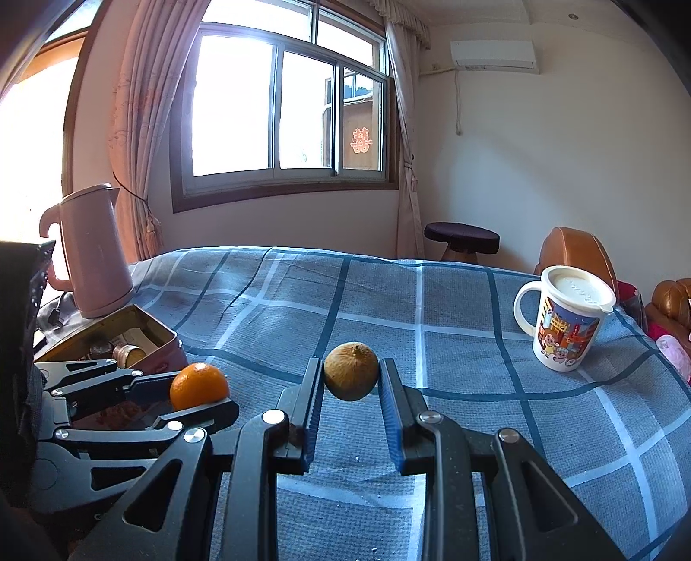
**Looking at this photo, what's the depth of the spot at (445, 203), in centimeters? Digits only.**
221.3

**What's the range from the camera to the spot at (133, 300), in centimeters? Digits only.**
35.5

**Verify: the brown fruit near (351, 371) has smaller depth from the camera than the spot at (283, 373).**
yep

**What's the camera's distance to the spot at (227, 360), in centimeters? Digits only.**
24.2

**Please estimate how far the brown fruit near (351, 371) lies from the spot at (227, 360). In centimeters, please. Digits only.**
18.6

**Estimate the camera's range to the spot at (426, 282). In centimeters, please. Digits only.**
33.5

